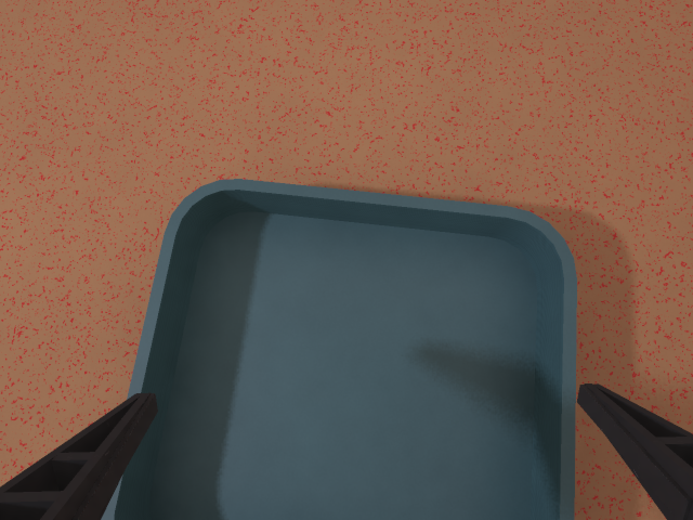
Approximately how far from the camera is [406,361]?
172 millimetres

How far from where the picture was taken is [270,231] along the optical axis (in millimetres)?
186

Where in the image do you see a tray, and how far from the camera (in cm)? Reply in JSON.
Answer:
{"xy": [355, 361], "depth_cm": 17.3}

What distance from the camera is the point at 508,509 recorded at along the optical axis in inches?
6.25

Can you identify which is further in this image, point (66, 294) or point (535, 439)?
point (66, 294)

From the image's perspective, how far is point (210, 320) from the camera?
0.179 m

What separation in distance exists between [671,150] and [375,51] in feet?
0.445

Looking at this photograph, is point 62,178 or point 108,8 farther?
point 108,8

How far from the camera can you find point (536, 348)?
170mm

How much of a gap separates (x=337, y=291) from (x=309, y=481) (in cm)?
7.1

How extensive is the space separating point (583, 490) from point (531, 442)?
2.5 cm

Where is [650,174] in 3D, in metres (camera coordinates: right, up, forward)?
(0.128, 0.036, 0.188)

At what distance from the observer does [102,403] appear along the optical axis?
17.6 centimetres

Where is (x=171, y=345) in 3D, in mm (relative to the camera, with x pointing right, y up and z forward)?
(-66, -32, 169)

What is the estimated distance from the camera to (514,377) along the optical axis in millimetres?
169

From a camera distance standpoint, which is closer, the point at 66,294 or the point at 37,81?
the point at 66,294

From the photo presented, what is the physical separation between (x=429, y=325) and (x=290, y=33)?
0.492ft

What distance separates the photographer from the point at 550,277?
6.43 inches
